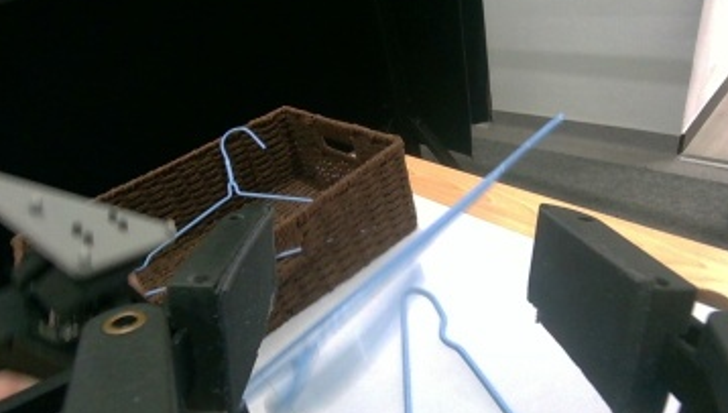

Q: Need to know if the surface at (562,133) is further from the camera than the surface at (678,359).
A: Yes.
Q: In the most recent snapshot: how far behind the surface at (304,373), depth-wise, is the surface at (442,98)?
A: 0.84 m.
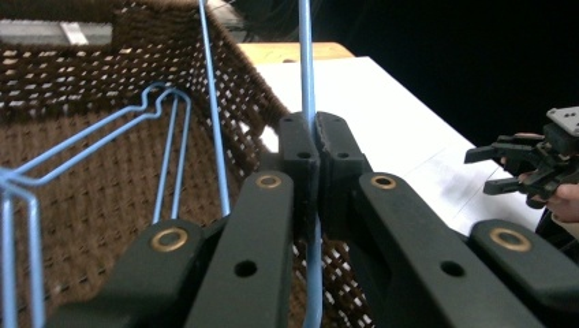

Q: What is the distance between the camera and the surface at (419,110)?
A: 0.66 m.
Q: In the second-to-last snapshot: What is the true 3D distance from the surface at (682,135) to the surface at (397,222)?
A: 1.42 m.
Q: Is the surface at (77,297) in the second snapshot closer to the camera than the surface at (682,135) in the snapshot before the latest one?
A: Yes.
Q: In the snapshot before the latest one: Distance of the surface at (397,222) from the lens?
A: 0.51 m.
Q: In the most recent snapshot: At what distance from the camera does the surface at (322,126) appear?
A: 0.11 m.
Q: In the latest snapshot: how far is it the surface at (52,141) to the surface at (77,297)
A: 0.15 m.
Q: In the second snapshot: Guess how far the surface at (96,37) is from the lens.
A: 0.31 m.
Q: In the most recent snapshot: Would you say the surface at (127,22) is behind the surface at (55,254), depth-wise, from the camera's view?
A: Yes.
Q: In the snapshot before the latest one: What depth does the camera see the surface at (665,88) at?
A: 1.42 m.
